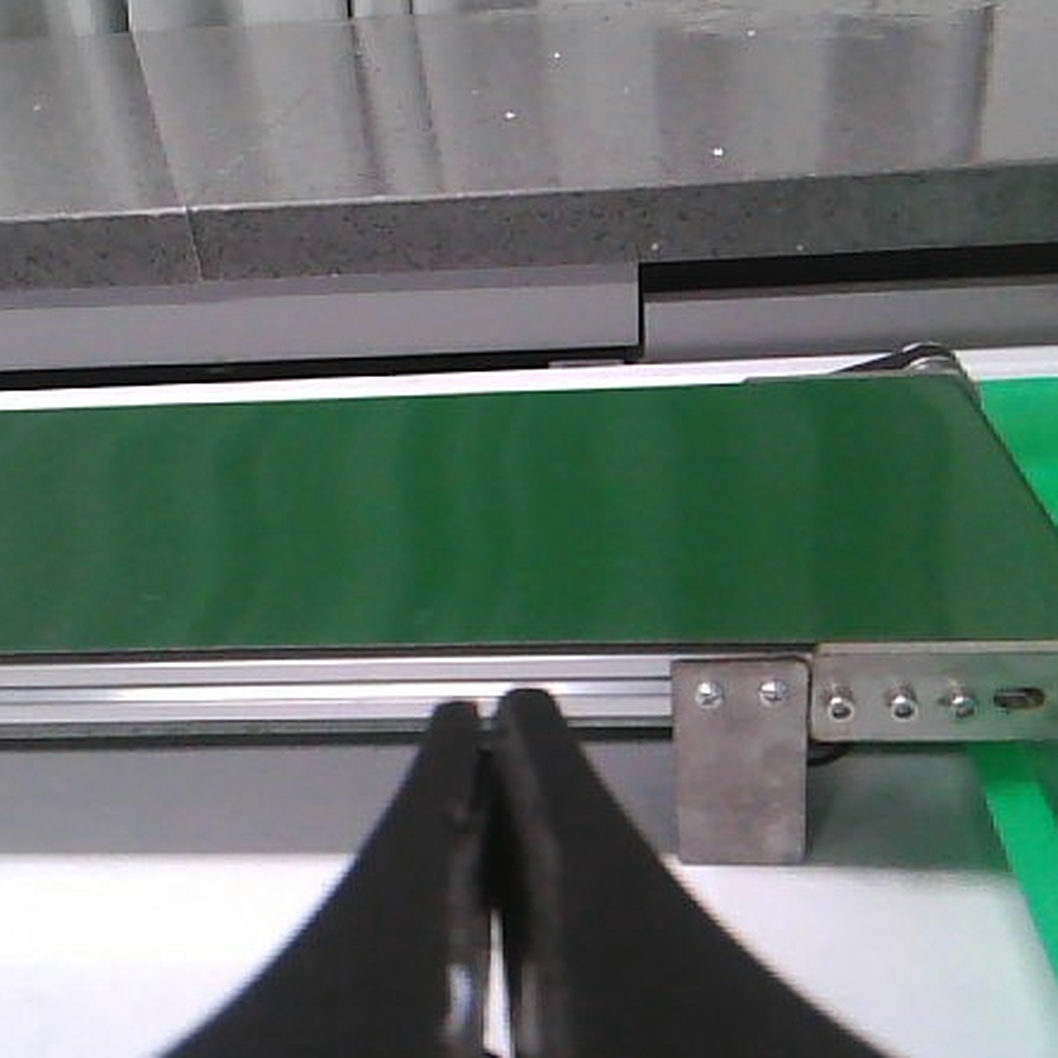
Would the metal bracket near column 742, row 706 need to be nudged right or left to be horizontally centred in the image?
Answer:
Left.
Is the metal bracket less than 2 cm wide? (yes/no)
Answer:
No.
